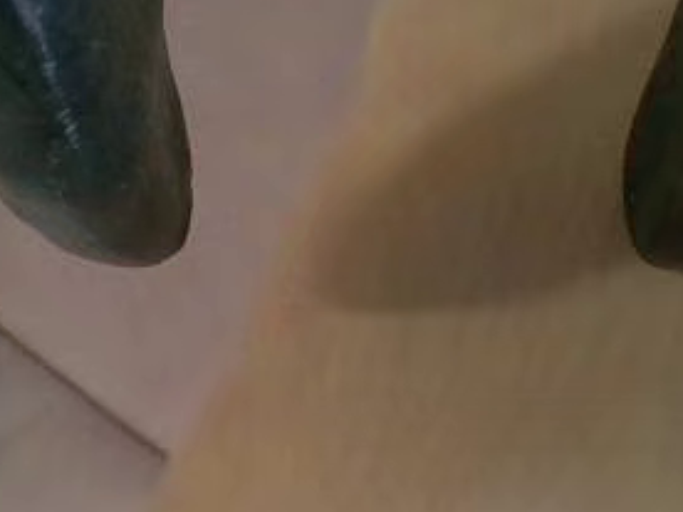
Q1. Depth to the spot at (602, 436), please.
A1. 10.2 cm

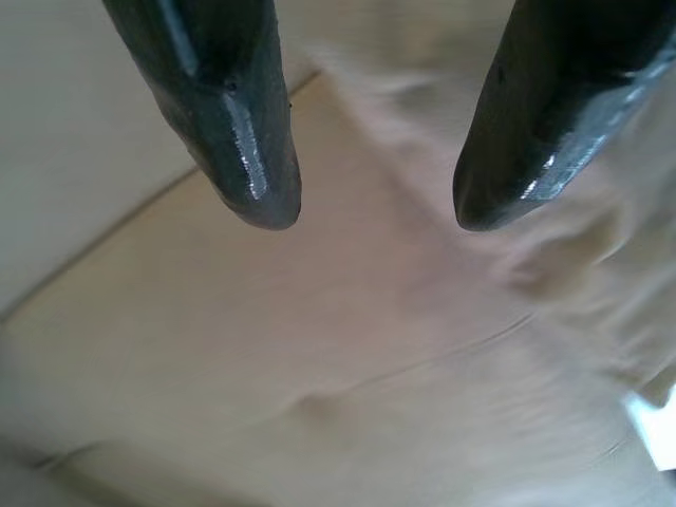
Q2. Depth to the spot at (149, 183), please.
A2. 36.1 cm

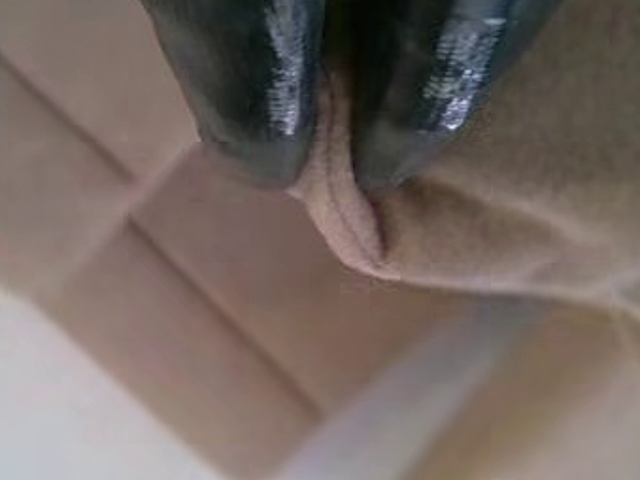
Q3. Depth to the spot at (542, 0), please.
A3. 6.6 cm

